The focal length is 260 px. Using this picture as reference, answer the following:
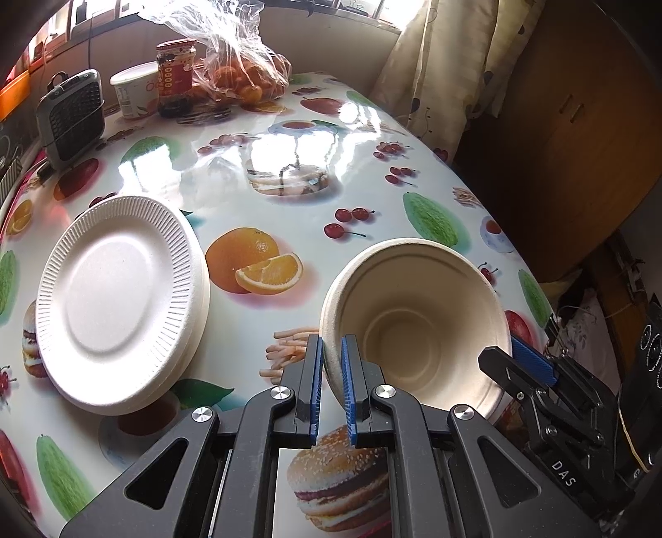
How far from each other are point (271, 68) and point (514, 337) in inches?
20.54

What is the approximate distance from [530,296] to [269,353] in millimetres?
349

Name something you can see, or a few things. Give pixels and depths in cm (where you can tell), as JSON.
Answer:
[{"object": "red-labelled jar", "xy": [176, 77]}, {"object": "curtain", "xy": [439, 70]}, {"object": "small grey heater", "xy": [73, 116]}, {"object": "beige paper bowl", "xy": [414, 315], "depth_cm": 18.2}, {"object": "white tub", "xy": [135, 89]}]

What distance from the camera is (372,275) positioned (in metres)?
0.157

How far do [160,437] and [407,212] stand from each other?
328 mm

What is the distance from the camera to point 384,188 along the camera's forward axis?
303 millimetres

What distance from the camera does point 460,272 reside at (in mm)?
163

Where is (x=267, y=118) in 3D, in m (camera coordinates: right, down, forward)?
(-0.097, -0.250, 0.336)

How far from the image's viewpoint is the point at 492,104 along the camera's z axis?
26.26 inches

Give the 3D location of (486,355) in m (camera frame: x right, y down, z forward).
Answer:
(0.097, 0.048, 0.131)

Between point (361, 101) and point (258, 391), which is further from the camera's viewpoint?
point (361, 101)

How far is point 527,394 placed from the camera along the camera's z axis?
0.101 m

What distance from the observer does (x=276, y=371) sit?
0.546ft

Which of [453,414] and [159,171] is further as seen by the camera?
[159,171]

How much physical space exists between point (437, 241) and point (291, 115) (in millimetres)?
305

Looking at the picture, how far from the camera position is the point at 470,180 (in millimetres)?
889

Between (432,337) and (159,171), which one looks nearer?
(432,337)

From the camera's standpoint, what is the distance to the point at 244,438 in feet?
0.189
